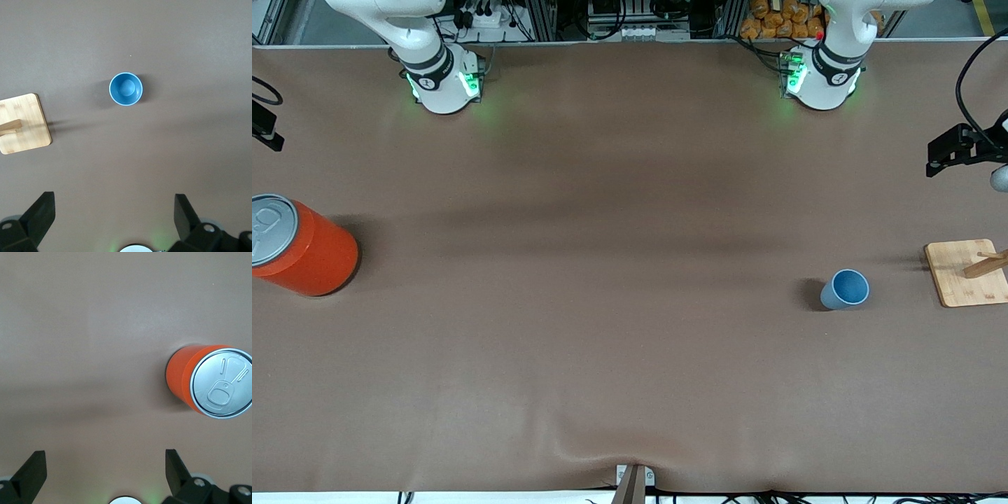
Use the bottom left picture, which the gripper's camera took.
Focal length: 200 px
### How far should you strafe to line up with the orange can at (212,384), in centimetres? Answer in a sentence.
The left/right displacement of the orange can at (212,384) relative to the tool tip is 22.8 centimetres to the right.

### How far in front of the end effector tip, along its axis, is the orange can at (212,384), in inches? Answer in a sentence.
The along-axis distance from the fingertips to the orange can at (212,384) works out to 11.9 inches.

